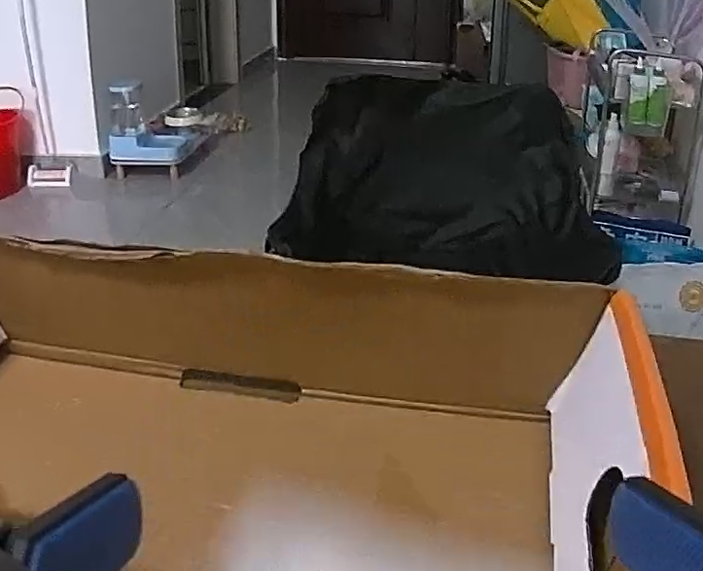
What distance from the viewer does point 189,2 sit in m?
3.396

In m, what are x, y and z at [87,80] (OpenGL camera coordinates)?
(-1.000, 0.777, -2.535)

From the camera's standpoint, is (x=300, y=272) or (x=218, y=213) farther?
(x=218, y=213)

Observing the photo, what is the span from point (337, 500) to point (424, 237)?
1.102m

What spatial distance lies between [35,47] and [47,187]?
0.555 meters

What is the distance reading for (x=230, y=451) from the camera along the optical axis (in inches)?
11.81

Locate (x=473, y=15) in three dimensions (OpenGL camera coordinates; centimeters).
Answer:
(73.1, 166.0, -418.2)

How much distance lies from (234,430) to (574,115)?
6.384ft

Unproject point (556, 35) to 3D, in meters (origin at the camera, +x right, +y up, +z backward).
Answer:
(0.692, 0.858, -2.303)

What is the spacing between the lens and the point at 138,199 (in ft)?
8.254

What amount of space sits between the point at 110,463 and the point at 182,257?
95 mm

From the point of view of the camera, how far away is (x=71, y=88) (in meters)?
2.553

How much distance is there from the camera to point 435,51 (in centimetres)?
443.3

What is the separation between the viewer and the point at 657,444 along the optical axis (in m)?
0.197

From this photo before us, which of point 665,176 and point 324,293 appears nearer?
point 324,293

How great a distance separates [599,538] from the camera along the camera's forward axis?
21.4 centimetres

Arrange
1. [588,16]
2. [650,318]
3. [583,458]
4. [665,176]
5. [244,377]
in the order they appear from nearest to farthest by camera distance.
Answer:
[583,458] → [244,377] → [650,318] → [665,176] → [588,16]

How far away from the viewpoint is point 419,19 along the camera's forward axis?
4.352 m

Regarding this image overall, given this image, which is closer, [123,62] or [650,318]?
[650,318]

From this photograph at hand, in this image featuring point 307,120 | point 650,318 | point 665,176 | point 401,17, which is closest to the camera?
point 650,318

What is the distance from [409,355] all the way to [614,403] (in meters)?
0.097

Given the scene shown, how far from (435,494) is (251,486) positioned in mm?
74

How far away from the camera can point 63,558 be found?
0.096 metres
